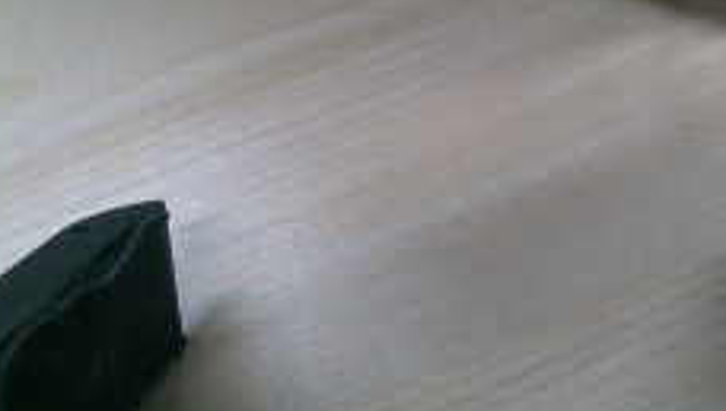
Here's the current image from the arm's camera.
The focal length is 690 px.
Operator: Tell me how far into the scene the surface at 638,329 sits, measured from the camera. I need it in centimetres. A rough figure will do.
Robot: 10 cm
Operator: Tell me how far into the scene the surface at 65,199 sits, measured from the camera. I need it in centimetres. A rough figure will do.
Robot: 12 cm
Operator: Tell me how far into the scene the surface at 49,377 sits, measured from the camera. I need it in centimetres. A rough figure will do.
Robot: 7 cm
